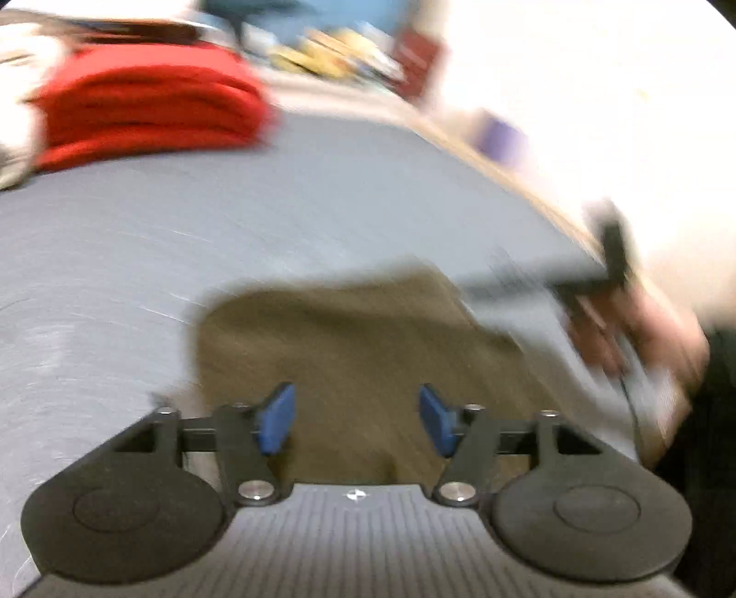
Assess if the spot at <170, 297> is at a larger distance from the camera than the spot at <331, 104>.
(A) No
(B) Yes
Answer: (A)
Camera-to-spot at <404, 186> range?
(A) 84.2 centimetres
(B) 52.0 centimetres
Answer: (A)
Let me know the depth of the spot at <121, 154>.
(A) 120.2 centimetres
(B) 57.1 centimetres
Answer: (B)
